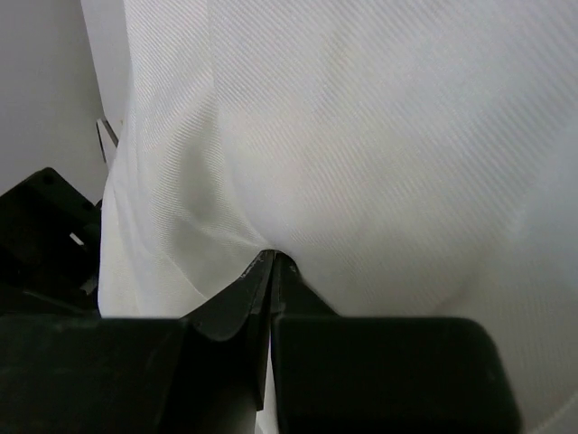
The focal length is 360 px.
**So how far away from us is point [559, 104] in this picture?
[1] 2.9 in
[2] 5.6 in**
1

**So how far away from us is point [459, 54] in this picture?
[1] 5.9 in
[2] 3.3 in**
2

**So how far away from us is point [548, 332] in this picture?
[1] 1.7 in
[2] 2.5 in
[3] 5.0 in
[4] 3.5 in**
4

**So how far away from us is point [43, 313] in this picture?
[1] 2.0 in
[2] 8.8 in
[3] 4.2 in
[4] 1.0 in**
2

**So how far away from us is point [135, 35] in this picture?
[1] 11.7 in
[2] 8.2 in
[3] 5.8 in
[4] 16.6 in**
3

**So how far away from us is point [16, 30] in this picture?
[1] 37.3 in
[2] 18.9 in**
2

